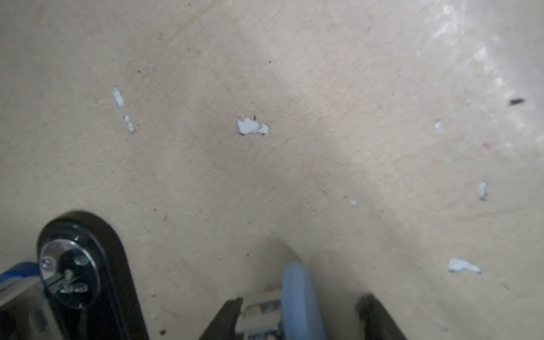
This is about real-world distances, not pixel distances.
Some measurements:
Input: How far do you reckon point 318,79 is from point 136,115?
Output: 68 mm
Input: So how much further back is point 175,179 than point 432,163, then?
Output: 29 mm
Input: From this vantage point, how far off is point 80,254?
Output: 116 mm
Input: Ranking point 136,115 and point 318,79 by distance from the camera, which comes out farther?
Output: Point 136,115
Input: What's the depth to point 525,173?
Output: 71 mm
